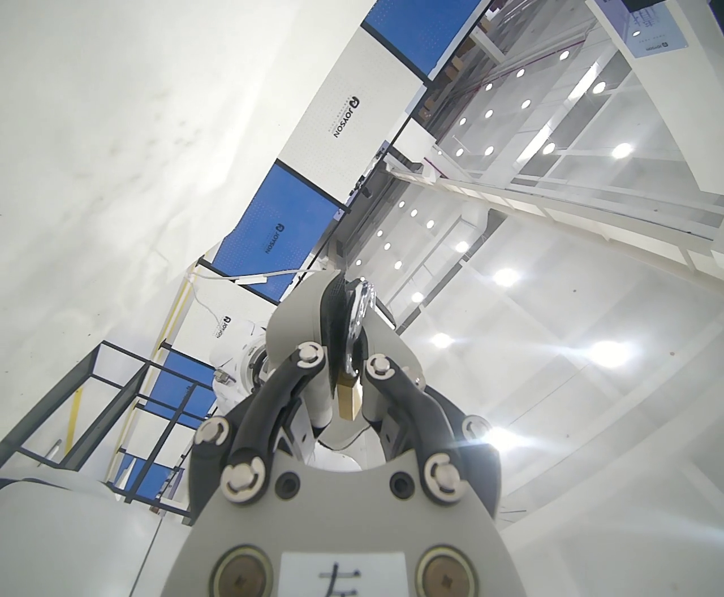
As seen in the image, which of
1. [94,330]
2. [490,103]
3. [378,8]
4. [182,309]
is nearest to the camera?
[94,330]

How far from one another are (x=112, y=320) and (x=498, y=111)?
14.42 m

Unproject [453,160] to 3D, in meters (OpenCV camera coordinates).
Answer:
(4.324, -5.855, 11.231)

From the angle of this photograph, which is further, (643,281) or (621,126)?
(621,126)

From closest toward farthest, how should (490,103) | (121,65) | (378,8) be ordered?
(121,65), (378,8), (490,103)

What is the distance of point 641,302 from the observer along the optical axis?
5374 millimetres

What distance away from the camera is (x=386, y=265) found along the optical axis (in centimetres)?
1229.8

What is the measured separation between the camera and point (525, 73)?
1010.2cm

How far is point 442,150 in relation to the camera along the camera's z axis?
10.81 m

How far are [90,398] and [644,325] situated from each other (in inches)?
357.51

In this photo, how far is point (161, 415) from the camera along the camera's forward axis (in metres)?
4.96

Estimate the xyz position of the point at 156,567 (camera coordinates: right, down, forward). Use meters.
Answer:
(-0.255, 0.352, 0.315)

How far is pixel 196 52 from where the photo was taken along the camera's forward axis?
14.3cm

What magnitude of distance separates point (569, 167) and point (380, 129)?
26.623ft

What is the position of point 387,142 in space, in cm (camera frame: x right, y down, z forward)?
(38.1, -168.0, 285.7)

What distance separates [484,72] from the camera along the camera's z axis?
11458 mm

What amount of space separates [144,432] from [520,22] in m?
19.88

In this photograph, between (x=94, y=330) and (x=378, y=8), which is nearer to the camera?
(x=94, y=330)

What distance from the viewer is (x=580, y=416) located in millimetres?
5579

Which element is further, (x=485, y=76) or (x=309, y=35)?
(x=485, y=76)

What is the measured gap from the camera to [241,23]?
0.529 ft

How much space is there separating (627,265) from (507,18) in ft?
41.84

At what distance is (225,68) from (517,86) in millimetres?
14830
